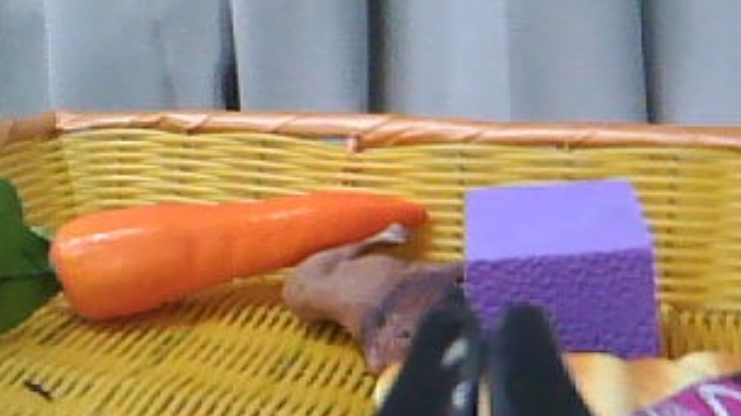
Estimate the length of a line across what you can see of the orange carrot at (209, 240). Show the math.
Real span ≈ 13.1 cm
Edge pixels: (56, 275), (399, 199)
Span in pixels = √((399 - 56)² + (275 - 199)²) = 351 px
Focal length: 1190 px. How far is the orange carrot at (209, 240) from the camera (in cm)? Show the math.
Distance = focal length × real span / span in pixels = 1190 × 13.1 / 351 = 44.4 cm
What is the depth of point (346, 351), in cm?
43.0
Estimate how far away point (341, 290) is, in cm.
42.2
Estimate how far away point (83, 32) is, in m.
0.69
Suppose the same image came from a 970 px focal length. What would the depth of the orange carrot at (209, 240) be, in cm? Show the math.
Distance = focal length × real span / span in pixels = 970 × 13.1 / 351 = 36.2 cm
